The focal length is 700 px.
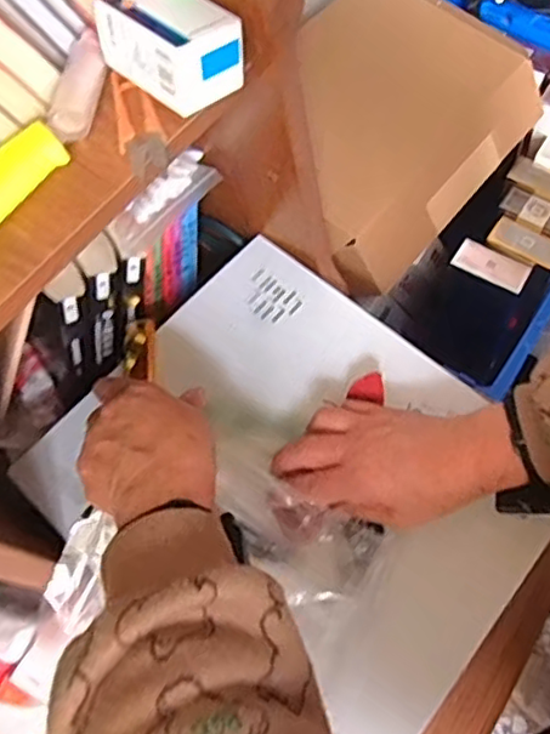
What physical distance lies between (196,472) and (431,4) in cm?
70.6

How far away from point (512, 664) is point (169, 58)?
0.54 meters

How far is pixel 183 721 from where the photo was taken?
1.077 ft

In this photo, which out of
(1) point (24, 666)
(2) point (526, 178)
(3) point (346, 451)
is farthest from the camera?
(2) point (526, 178)

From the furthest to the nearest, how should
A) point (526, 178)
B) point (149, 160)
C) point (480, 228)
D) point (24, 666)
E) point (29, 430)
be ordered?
point (480, 228), point (526, 178), point (29, 430), point (24, 666), point (149, 160)

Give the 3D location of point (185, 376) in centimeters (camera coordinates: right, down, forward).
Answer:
(-7.0, 0.4, 60.0)

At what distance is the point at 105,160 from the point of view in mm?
409

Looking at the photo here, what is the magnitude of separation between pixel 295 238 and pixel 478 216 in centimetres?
44.1

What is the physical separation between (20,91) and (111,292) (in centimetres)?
21.3

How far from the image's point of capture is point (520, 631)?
60.7 cm

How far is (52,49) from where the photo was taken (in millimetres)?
420

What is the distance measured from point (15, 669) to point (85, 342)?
0.772 ft

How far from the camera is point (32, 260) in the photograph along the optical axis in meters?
0.39

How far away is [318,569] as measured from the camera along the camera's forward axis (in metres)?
0.51

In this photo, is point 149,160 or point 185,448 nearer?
point 149,160

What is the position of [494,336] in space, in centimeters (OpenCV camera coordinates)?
(29.9, -4.3, 91.9)

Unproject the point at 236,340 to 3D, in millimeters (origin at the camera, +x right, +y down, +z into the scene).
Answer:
(-30, -26, 604)

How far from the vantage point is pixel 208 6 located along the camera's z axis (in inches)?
15.19

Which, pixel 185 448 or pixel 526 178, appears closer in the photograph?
pixel 185 448

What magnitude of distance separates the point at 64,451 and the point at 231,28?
1.181ft

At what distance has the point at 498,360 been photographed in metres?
0.92

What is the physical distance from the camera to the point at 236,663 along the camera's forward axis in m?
0.35

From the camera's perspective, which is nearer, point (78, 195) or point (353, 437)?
point (78, 195)
